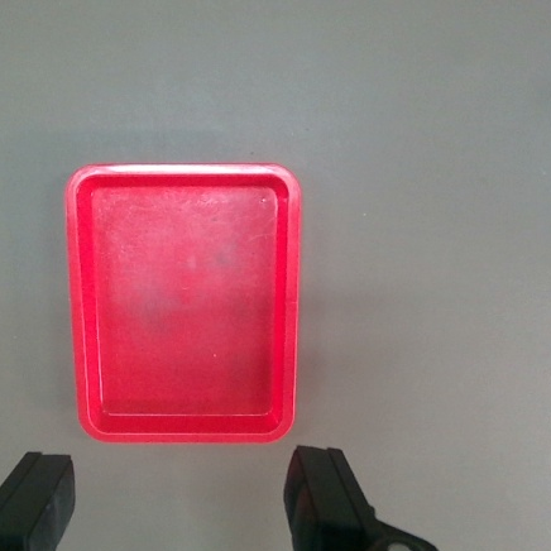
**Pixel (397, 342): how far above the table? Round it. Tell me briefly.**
Measured up from the table, pixel (397, 342) is at 0 in.

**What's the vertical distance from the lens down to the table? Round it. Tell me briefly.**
The camera is 23 in above the table.

